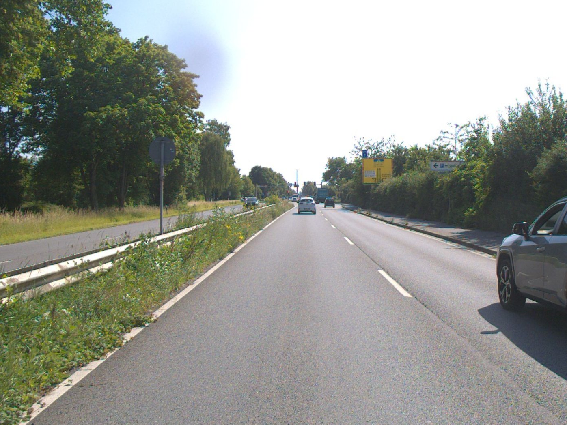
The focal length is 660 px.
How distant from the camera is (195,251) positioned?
1297 centimetres

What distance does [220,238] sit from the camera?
16.8 m

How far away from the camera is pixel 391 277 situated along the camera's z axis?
515 inches

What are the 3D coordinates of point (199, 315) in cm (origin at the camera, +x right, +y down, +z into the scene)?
(-112, 132, 888)

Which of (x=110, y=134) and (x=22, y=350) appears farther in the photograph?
(x=110, y=134)

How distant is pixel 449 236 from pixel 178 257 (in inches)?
652

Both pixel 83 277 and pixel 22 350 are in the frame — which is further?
pixel 83 277

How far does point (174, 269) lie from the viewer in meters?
11.5

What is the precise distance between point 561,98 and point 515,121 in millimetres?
2011

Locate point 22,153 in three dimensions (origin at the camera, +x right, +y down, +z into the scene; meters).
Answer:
(-22.13, -4.79, 56.93)

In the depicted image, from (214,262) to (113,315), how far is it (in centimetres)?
829

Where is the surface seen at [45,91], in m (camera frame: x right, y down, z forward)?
(-20.01, -9.70, 56.15)

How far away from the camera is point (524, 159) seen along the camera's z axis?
2506 centimetres

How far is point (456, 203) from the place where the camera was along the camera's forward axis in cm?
3514

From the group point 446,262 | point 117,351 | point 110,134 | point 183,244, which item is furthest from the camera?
point 110,134

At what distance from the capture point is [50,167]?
63106 mm

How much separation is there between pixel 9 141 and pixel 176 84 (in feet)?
48.6

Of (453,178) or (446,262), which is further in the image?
(453,178)

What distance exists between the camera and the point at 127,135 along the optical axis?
55.9 meters

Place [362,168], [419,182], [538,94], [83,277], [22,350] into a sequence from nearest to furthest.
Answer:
[22,350]
[83,277]
[538,94]
[419,182]
[362,168]

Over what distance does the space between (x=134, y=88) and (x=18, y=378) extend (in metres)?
55.8

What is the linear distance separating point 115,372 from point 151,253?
17.2 feet

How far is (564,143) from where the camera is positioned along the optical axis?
20564 millimetres
